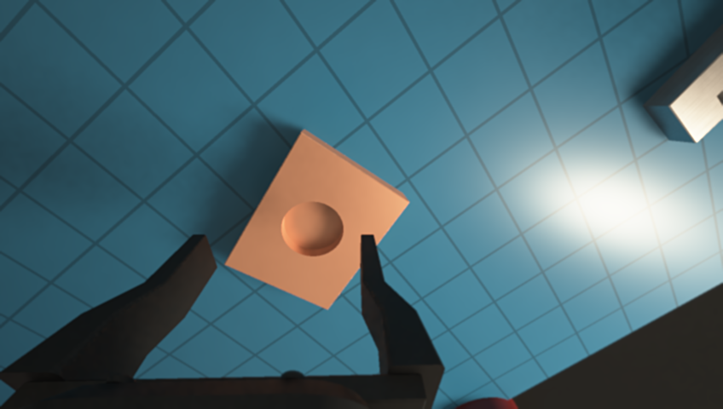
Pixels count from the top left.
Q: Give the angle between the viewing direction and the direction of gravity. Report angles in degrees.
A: 22
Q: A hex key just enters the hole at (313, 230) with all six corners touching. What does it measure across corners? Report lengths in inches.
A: 1.4
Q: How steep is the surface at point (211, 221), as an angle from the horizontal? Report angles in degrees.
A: 0
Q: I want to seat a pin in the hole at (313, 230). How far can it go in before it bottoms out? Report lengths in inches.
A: 0.3
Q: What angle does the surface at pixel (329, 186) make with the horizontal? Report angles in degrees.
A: 0
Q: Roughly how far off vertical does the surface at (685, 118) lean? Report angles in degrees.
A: 89
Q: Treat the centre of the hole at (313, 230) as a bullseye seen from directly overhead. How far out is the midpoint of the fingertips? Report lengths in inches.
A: 0.4
